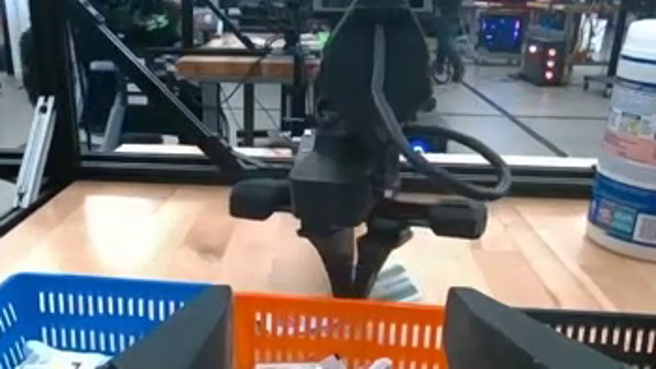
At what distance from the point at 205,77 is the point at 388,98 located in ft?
4.503

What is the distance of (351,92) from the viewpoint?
0.366 meters

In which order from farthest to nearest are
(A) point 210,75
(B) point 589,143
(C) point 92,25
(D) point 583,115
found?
(D) point 583,115 > (B) point 589,143 > (A) point 210,75 > (C) point 92,25

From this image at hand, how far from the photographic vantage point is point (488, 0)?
422.5cm

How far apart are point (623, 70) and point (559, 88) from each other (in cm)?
370.7

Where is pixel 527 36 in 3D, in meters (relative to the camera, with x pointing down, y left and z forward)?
(-0.942, -1.265, 4.096)

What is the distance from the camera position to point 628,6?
12.463ft

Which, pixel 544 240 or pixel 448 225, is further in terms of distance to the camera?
pixel 544 240

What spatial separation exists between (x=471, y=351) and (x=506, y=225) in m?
0.604

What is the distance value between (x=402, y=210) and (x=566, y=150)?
8.098ft

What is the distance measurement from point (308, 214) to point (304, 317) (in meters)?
0.067

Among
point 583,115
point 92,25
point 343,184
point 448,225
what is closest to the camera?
point 343,184

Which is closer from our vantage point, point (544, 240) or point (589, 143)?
point (544, 240)

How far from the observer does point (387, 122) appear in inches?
13.67

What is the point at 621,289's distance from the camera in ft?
1.791

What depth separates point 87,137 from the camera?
797mm

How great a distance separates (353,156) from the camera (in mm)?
385

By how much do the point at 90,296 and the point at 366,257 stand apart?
198 millimetres

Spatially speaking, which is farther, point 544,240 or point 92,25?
point 92,25

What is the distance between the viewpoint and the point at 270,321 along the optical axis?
1.278ft

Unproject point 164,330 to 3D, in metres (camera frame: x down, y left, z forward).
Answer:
(0.021, 0.023, 0.083)

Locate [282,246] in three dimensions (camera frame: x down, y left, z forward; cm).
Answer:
(6.2, 4.7, 60.8)

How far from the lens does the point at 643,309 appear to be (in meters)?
0.512
